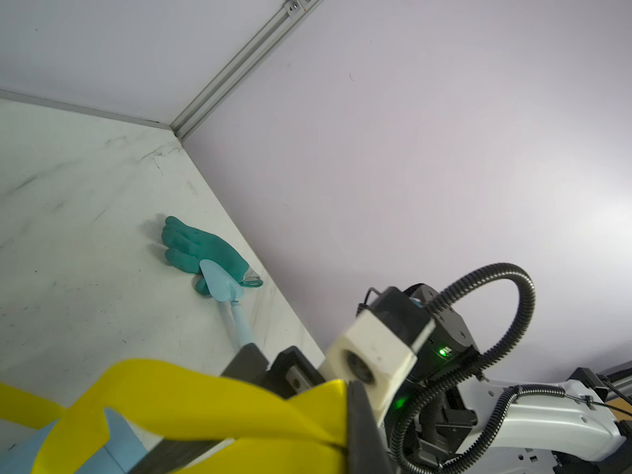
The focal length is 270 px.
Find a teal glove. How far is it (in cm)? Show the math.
Pixel: (192, 245)
Endpoints: (161, 236), (262, 281)
Apparent size = sqrt((262 - 161)^2 + (281 - 236)^2) = 111 px
Real size: about 20.2 cm
Depth = focal length * real size / apparent size = 270 * 20.2 / 111 = 49.1 cm
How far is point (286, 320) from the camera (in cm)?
61.4
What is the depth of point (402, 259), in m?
0.665
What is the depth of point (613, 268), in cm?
59.5
